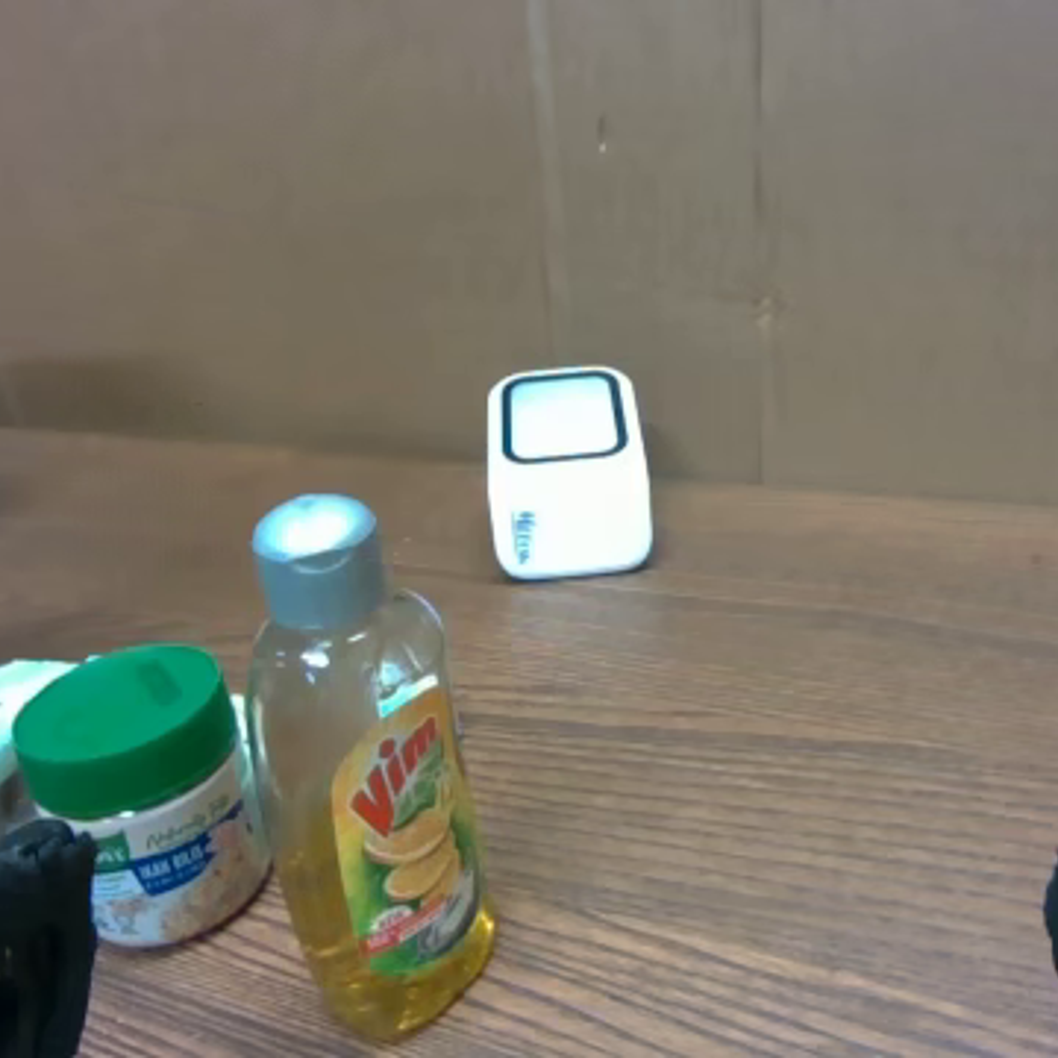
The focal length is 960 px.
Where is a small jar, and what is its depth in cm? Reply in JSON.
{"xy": [124, 736], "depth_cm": 29.7}
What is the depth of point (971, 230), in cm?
53.6
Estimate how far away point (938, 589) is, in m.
0.51
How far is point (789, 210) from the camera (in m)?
0.57
